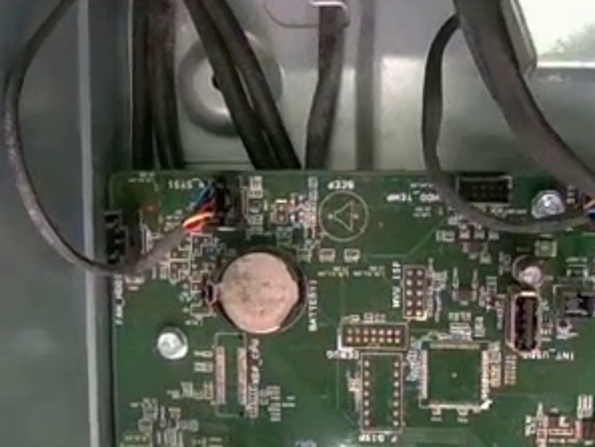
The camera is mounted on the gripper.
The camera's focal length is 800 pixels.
<question>At what distance from the camera does the surface at column 397, row 169 appear?</question>
<answer>19.7 centimeters</answer>
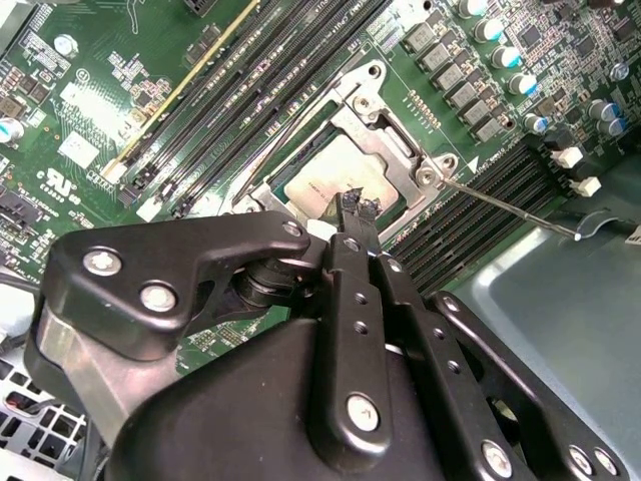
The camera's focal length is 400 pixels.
<question>At what distance from the camera does the surface at column 595, row 266 appear?</question>
<answer>17.8 centimeters</answer>
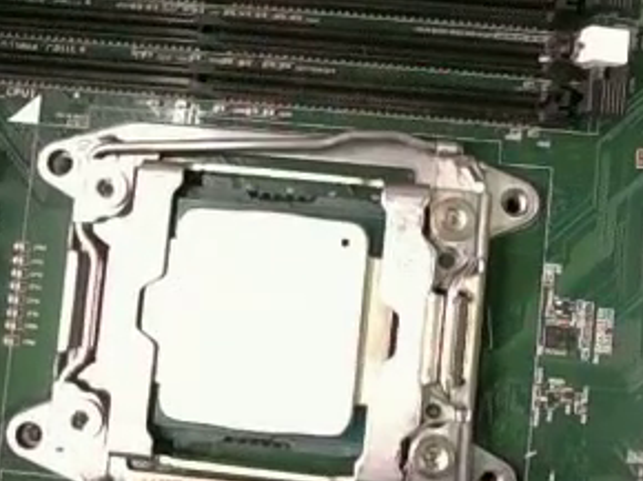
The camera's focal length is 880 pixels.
<question>At what distance from the camera does the surface at column 555, row 43 appear?</question>
<answer>17.0 centimeters</answer>
